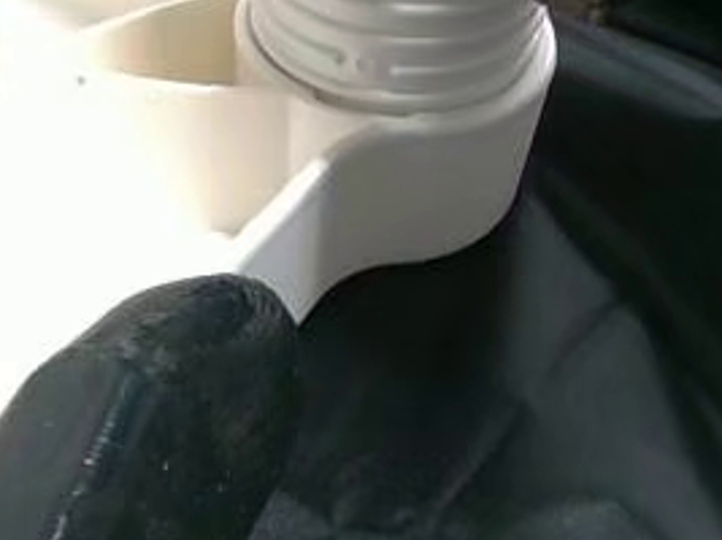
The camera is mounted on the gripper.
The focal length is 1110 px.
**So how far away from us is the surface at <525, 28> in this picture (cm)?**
The camera is 17.1 centimeters from the surface at <525, 28>.

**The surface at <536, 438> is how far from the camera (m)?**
0.180 meters or so.

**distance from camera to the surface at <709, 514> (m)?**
Approximately 0.172 meters.

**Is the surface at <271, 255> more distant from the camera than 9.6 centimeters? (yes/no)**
Yes

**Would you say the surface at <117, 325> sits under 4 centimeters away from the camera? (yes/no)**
No

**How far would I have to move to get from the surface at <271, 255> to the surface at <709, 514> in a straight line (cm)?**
Estimated: 8.1 centimeters.

